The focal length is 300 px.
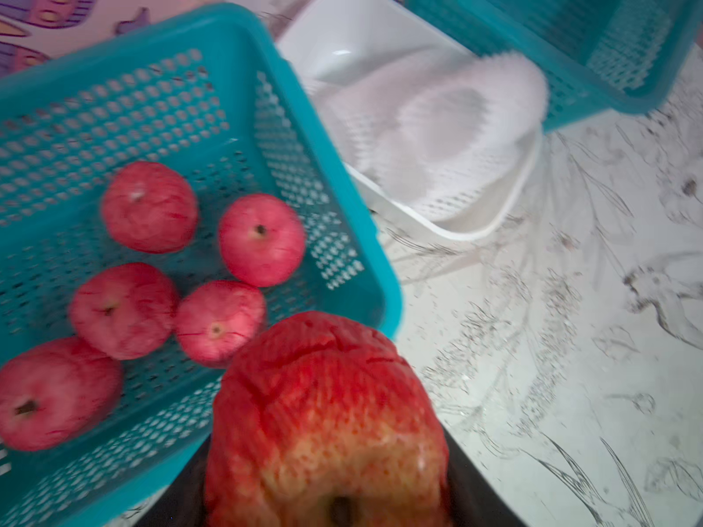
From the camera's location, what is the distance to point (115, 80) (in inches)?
7.97

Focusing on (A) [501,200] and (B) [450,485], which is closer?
(B) [450,485]

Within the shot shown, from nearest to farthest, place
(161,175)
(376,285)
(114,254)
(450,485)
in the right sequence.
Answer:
(450,485)
(376,285)
(161,175)
(114,254)

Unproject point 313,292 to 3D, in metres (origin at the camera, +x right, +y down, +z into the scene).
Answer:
(-0.038, 0.026, 0.284)

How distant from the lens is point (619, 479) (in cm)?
30.5

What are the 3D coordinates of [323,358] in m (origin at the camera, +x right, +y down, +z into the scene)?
(-0.007, 0.020, 0.068)

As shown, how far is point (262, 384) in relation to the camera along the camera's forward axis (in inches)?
2.51

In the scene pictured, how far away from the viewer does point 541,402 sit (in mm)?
306

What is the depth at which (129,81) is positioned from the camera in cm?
20.8

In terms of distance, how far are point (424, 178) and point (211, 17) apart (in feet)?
0.628

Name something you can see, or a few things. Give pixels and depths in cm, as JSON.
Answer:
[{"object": "bare apple", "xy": [320, 402], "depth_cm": 6.0}]

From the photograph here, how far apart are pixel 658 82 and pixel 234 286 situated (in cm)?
37.6

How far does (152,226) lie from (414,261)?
23.7 centimetres

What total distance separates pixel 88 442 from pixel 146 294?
13.6cm

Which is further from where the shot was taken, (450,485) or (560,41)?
(560,41)

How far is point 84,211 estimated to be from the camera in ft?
0.864

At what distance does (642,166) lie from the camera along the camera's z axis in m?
0.372

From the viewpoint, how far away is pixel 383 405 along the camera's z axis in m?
0.062
